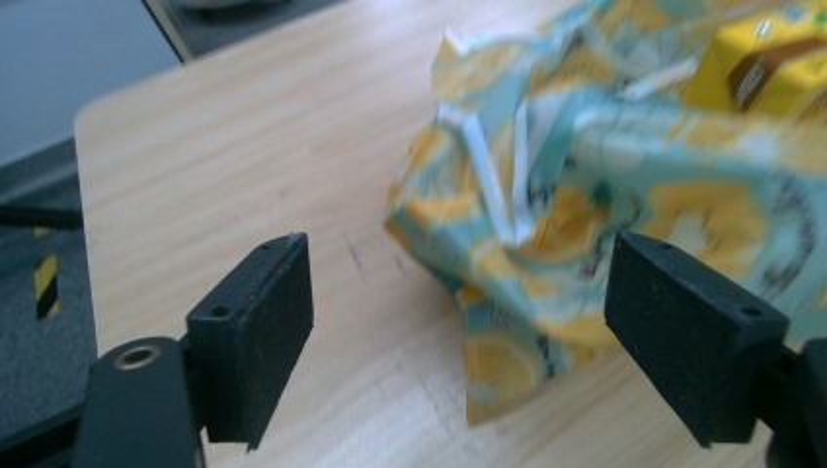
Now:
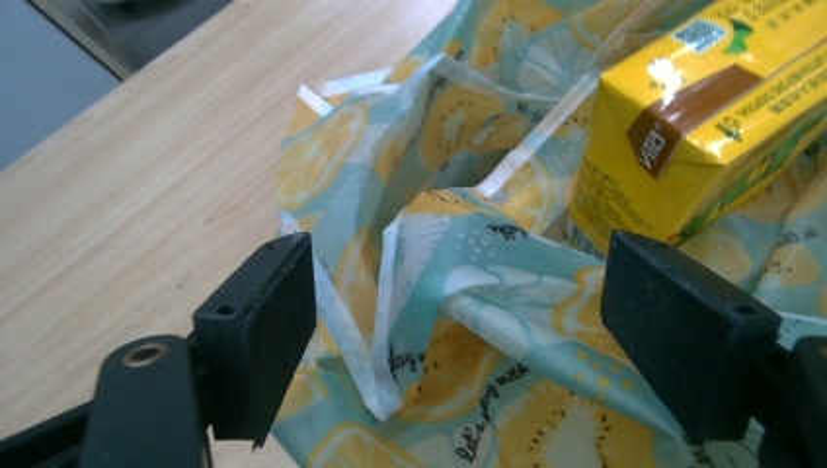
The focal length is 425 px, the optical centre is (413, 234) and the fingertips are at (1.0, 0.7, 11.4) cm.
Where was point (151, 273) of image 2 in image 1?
[256, 181]
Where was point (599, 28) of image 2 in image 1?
[703, 33]
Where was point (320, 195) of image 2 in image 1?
[482, 92]
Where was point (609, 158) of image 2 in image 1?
[705, 105]
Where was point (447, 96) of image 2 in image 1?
[575, 54]
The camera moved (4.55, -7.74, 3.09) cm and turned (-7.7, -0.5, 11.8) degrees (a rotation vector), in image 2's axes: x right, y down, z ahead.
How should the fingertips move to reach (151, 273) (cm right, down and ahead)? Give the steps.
In image 1: (256, 181)
Lens distortion: small
Without the rotation = (256, 181) rotated by (7.7, 0.5, -11.8) degrees = (243, 156)
Disparity in y = 156 - 273 = -117 px
Pixels from centre = 156 - 234 = -78 px
Depth = (focal length · move down - pixels from centre · move ahead) / disparity = (425 · (-7.74) - (-78) · 3.09) / (-117) = (-3289.5 - (-241.02)) / (-117) = -3048.48 / (-117) = 26.1 cm
Right of the camera ≈ -16.3 cm
Down from the camera ≈ 2.5 cm
Offset = (right, down, depth) - fingertips = (-16.3, 2.5, 26.1) - (1.0, 0.7, 11.4) = (-17.3, 1.8, 14.7) cm
If I closed now, would that point be between the fingertips? no
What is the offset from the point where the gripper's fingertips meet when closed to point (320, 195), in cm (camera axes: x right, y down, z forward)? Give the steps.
In image 1: (482, 92)
Lens distortion: small
Without the rotation = (482, 92) rotated by (7.7, 0.5, -11.8) degrees = (452, 13)
Disparity in y = 13 - 195 = -182 px
Pixels from centre = 13 - 234 = -221 px
Depth = (focal length · move down - pixels from centre · move ahead) / disparity = (425 · (-7.74) - (-221) · 3.09) / (-182) = (-3289.5 - (-682.89)) / (-182) = -2606.61 / (-182) = 14.3 cm
Right of the camera = (x - centre x) · depth / focal length = (320 - 413) · 14.3 / 425 = -3.1 cm
Down from the camera = (y - centre y) · depth / focal length = (195 - 234) · 14.3 / 425 = -1.3 cm
Offset = (right, down, depth) - fingertips = (-3.1, -1.3, 14.3) - (1.0, 0.7, 11.4) = (-4.1, -2.0, 2.9) cm
If I closed now, would that point be between the fingertips? no
